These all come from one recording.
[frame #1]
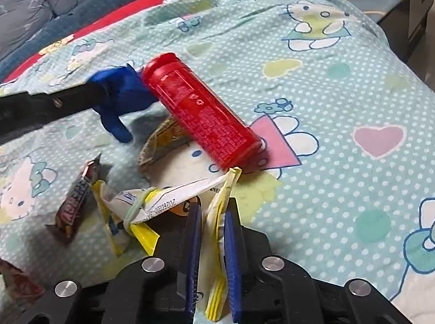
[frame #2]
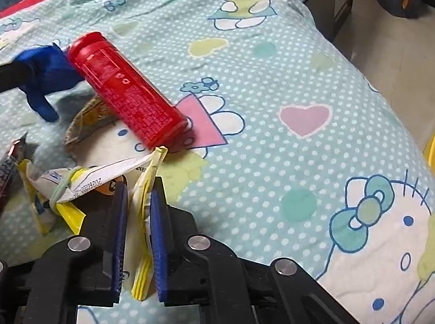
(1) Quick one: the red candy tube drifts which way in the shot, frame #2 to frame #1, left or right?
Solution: right
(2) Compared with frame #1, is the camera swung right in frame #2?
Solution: yes
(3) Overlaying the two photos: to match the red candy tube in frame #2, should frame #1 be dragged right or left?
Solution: left
